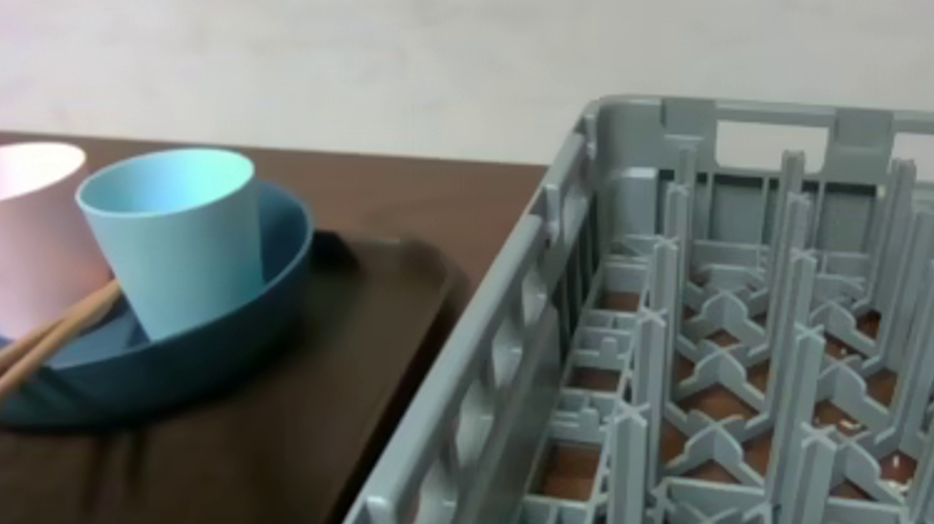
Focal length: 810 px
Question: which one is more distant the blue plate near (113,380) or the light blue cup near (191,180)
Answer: That's the light blue cup.

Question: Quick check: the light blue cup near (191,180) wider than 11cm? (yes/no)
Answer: no

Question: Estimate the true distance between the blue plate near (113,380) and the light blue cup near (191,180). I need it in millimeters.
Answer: approx 109mm

